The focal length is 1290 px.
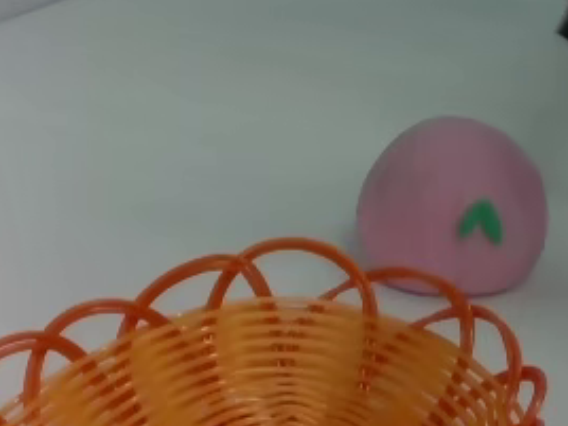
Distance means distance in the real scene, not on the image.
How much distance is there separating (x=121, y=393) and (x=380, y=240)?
0.13m

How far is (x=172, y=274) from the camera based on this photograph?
0.34m

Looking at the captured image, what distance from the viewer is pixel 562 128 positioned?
551 mm

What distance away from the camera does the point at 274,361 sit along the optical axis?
0.34 m

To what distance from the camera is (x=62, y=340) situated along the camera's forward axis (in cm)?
30.7

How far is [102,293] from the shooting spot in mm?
418

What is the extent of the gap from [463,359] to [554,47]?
355 mm

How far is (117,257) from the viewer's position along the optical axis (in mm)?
442

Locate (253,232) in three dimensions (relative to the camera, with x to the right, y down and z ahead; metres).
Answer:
(-0.011, 0.007, 0.458)

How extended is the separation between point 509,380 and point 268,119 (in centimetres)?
26.3

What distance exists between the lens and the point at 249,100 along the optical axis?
0.58 meters

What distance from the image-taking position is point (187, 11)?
2.349ft

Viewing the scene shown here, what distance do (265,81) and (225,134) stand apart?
2.80 inches

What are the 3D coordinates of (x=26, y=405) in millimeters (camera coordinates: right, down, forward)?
(-58, 44, 300)

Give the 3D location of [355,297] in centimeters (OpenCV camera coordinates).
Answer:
(2.2, 2.7, 40.7)

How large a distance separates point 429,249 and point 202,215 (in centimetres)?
9.9

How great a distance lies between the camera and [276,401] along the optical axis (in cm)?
33.5
